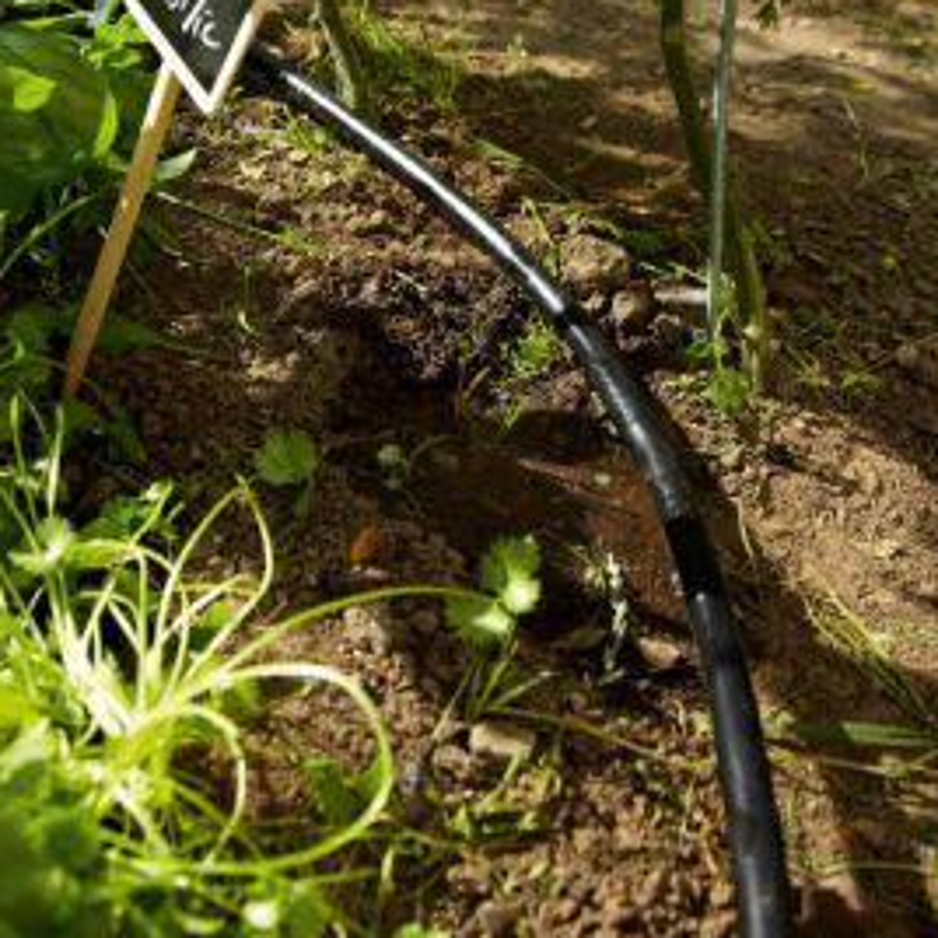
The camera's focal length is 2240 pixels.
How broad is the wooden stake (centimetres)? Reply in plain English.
I'd say 0.8 centimetres.

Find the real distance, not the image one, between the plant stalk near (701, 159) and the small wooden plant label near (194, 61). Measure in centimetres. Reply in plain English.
22.8 centimetres or so.

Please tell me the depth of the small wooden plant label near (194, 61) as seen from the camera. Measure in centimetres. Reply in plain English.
It's about 82.9 centimetres away.

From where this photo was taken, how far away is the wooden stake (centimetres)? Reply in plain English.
Approximately 86.3 centimetres.

